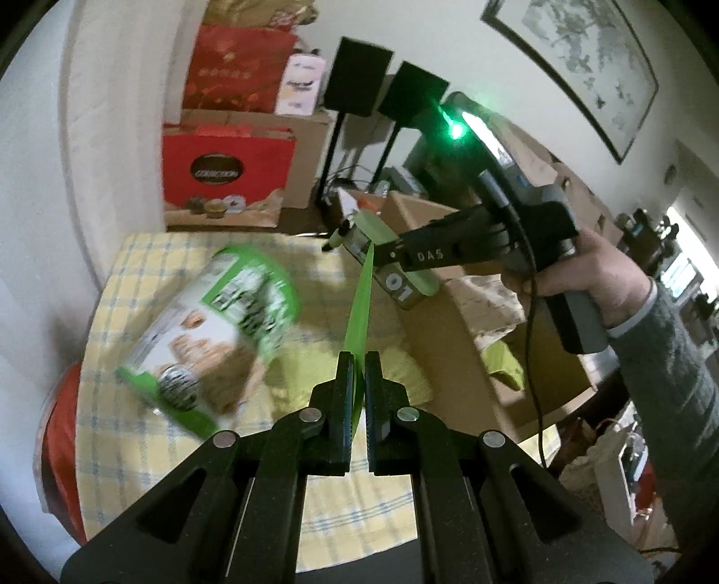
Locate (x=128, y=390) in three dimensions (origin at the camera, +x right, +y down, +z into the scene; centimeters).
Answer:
(-21.3, 9.3, 17.9)

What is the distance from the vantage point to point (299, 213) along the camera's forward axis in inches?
28.98

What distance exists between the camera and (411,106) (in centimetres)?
75.0

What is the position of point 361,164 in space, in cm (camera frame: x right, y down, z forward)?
(2.2, -53.5, 107.8)

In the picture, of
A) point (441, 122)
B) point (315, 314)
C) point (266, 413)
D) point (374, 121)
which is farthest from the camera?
point (374, 121)

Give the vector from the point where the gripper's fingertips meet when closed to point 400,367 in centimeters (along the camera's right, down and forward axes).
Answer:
(4.2, 3.9, 12.6)

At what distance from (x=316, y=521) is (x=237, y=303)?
0.19 m

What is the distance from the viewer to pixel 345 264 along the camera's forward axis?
389mm

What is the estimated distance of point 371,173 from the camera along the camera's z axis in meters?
1.11

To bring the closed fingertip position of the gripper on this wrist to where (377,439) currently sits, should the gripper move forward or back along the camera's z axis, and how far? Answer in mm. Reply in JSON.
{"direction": "back", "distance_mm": 58}

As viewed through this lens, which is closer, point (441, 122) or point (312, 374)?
point (441, 122)

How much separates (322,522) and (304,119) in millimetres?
701

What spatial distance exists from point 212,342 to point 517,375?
0.38 meters

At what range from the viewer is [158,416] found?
0.586 ft

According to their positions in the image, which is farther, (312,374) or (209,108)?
(209,108)

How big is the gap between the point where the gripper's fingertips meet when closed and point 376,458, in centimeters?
6.5

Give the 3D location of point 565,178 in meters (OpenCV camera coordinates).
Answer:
(1.060, -0.570, 1.010)

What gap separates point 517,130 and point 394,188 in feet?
2.00

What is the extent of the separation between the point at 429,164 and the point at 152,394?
1.14m

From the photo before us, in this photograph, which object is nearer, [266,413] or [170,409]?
[170,409]

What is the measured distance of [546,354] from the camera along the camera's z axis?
1.146ft

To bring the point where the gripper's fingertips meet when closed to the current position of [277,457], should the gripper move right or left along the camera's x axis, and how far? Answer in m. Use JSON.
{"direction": "left", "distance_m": 0.021}

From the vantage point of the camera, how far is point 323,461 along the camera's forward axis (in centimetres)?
6.6

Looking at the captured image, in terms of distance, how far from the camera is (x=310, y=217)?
74.3 cm

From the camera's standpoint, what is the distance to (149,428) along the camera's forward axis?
0.17 metres

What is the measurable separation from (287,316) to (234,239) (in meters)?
0.20

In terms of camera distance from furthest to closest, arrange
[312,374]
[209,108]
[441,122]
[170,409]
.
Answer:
[209,108], [312,374], [441,122], [170,409]
